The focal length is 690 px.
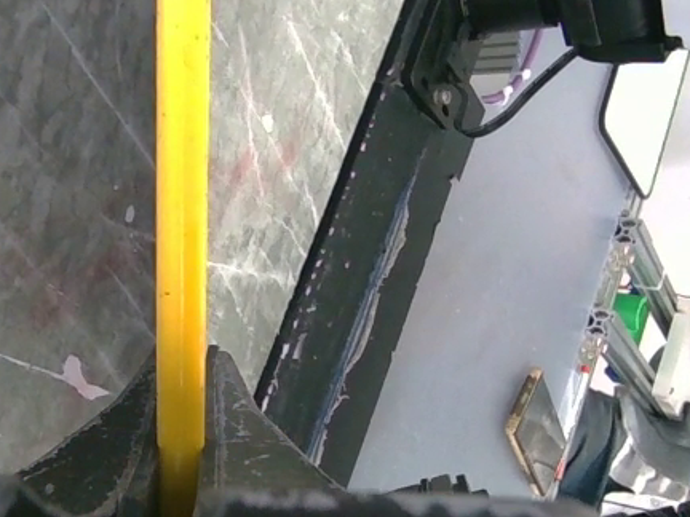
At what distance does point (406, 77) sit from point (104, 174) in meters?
0.247

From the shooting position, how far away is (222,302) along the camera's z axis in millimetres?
384

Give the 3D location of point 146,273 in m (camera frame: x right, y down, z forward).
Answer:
(-0.100, 0.008, 0.338)

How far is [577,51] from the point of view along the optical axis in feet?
1.577

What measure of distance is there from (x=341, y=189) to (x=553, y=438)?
0.483 metres

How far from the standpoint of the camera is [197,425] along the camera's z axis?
0.302 ft

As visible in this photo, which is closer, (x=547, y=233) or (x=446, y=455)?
(x=446, y=455)

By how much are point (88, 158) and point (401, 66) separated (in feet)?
0.836

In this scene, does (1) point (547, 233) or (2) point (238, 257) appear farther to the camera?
(1) point (547, 233)

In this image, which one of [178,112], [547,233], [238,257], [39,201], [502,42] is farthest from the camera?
[547,233]

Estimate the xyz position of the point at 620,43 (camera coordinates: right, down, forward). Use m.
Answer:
(0.164, -0.130, 0.455)

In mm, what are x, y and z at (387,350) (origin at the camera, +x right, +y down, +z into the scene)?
(29, 68, 517)

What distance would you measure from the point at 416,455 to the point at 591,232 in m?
0.382

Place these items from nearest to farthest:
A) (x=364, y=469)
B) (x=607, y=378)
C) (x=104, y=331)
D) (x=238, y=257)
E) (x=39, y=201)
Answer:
1. (x=39, y=201)
2. (x=104, y=331)
3. (x=238, y=257)
4. (x=364, y=469)
5. (x=607, y=378)

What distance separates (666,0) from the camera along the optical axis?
16.82 inches

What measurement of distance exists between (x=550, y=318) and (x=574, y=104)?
219mm

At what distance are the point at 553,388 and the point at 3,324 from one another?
0.661 metres

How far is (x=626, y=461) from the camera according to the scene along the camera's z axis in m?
1.182

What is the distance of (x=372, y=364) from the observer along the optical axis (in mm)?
504

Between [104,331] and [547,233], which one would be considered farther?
[547,233]

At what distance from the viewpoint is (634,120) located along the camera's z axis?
87.8 cm

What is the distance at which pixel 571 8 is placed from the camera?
461 millimetres

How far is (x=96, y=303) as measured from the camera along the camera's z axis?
0.316 metres
